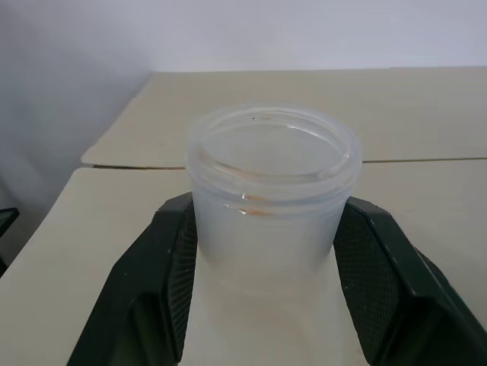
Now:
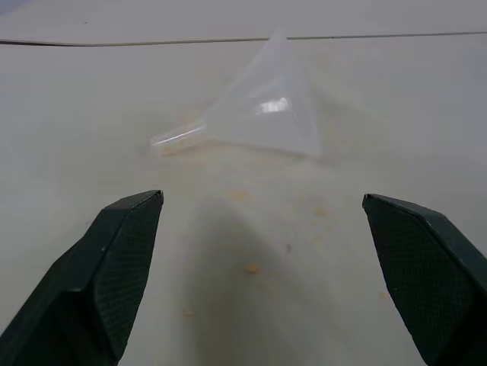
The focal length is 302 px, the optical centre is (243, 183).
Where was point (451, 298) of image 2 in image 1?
on the gripper
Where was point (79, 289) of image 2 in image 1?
on the gripper
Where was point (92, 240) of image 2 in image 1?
on the gripper
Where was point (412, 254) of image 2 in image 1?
on the gripper
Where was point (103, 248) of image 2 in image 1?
on the gripper
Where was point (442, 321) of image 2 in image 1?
on the gripper
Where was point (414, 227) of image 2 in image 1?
on the gripper
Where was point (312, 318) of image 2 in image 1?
out of view
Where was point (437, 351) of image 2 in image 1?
on the gripper
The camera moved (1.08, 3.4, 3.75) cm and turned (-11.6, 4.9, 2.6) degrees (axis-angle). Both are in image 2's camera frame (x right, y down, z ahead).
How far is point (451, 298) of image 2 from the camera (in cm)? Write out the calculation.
Same point in image 1: it moves with the camera, so can't triangulate
Estimated depth ≈ 6.2 cm
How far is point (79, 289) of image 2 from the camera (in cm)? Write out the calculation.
Same point in image 1: it moves with the camera, so can't triangulate
Estimated depth ≈ 5.5 cm
